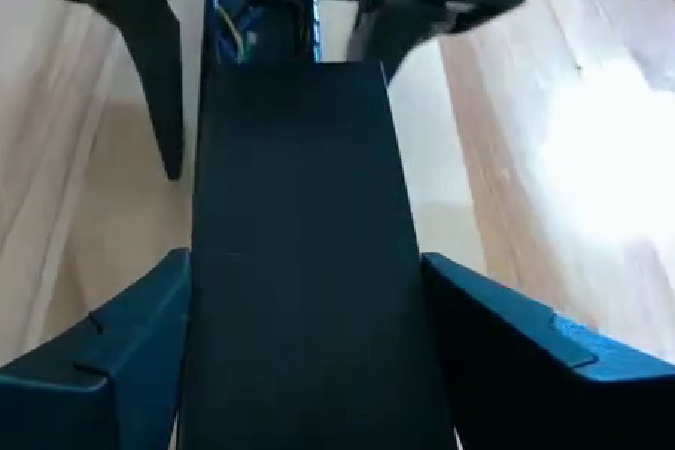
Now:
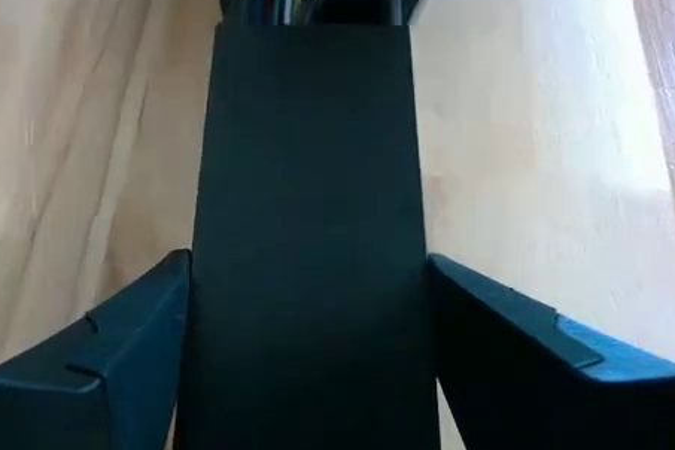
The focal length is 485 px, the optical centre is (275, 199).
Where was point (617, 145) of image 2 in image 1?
[437, 174]
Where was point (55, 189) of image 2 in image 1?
[22, 205]
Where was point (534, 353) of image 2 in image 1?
on the gripper
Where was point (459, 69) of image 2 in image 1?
hidden
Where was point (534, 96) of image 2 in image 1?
hidden
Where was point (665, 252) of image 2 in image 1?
[469, 243]
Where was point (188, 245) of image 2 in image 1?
on the gripper
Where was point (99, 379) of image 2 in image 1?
on the gripper
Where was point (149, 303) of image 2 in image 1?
on the gripper
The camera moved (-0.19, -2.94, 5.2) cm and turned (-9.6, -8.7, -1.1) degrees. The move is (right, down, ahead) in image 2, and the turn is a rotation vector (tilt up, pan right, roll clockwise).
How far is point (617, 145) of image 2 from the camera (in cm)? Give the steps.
Same point in image 1: (437, 174)
Lens distortion: small
Corrected for the turn = (437, 174) rotated by (9.6, 8.7, 1.1) degrees = (530, 91)
Parallax in x = 530 - 617 = -87 px
Pixels from centre = 530 - 275 = 255 px
Depth = (focal length · move right - pixels from centre · move ahead) / parallax = (485 · (-0.19) - 255 · 5.2) / (-87) = (-92.15 - 1326) / (-87) = -1418.15 / (-87) = 16.3 cm
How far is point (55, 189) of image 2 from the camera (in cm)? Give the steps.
Same point in image 1: (22, 205)
Lens distortion: small
Corrected for the turn = (22, 205) rotated by (9.6, 8.7, 1.1) degrees = (108, 121)
Parallax in y = 121 - 189 = -68 px
Pixels from centre = 121 - 199 = -78 px
Depth = (focal length · move down - pixels from centre · move ahead) / parallax = (485 · (-2.94) - (-78) · 5.2) / (-68) = (-1425.9 - (-405.6)) / (-68) = -1020.3 / (-68) = 15.0 cm
